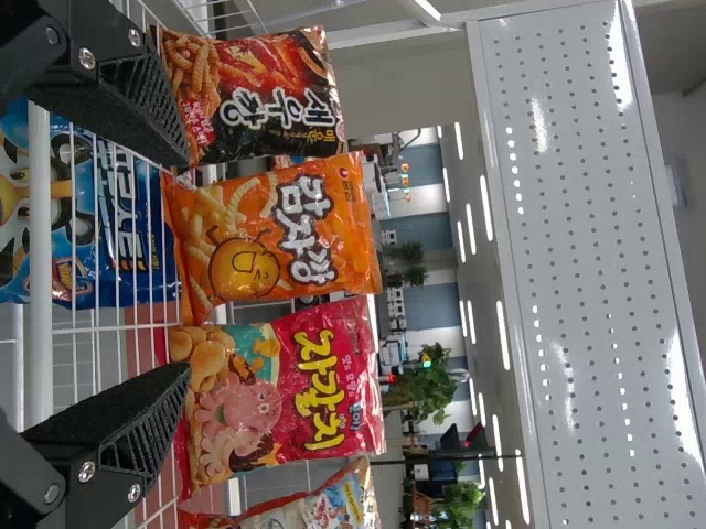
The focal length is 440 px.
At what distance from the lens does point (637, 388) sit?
1.511ft

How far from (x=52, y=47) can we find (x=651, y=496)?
0.596m

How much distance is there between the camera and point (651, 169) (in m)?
0.480

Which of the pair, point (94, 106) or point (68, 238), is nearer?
point (94, 106)

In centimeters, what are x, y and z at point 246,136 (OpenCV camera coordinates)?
(-12.2, -13.9, 47.7)

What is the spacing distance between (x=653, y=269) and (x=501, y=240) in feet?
0.540

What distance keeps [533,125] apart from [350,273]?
0.894ft

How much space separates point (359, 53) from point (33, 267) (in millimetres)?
1650

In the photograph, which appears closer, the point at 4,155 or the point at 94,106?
the point at 94,106

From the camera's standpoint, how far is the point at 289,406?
43.4 cm

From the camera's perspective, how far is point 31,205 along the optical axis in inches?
11.53

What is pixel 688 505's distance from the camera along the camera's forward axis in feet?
1.473

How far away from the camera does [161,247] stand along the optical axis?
49.1 cm

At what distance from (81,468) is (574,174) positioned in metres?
0.516

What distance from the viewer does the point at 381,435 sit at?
487 millimetres

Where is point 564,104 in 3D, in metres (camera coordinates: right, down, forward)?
(0.237, -0.182, 0.497)

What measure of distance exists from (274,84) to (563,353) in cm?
43.4

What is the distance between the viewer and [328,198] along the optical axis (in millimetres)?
482

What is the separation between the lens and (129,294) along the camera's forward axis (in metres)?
0.468

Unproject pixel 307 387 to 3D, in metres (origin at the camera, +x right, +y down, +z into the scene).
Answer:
(-0.051, 0.128, 0.442)

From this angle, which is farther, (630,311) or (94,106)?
(630,311)
